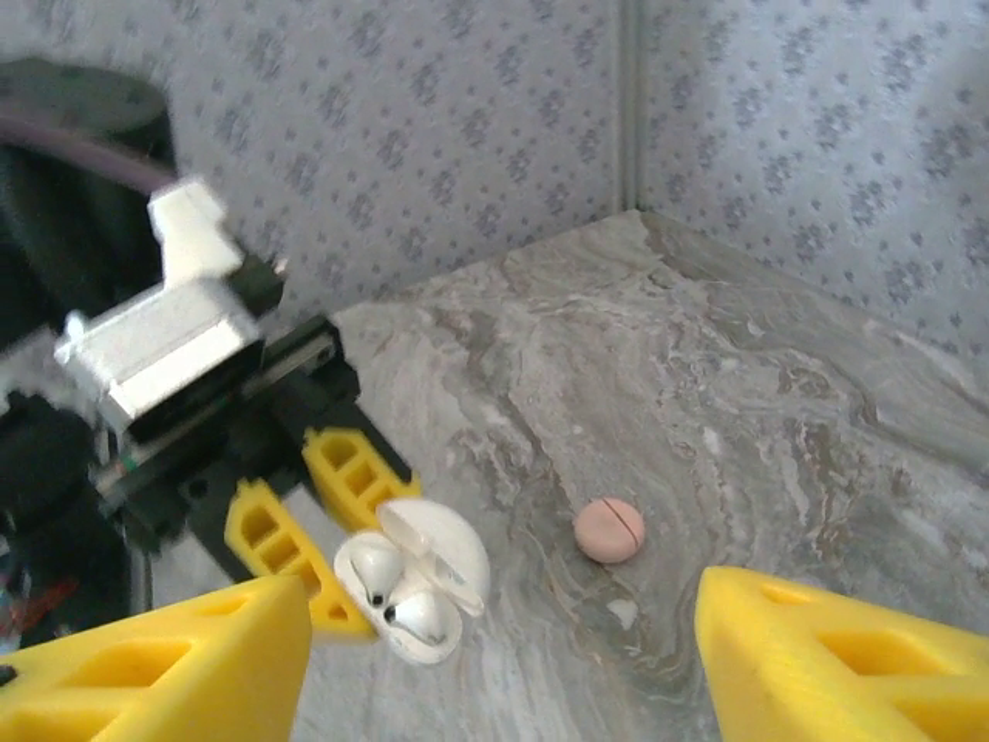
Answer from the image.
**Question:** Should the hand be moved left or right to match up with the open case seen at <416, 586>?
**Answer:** left

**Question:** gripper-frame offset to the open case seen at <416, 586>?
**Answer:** left 0.026 m, down 0.069 m, forward 0.072 m

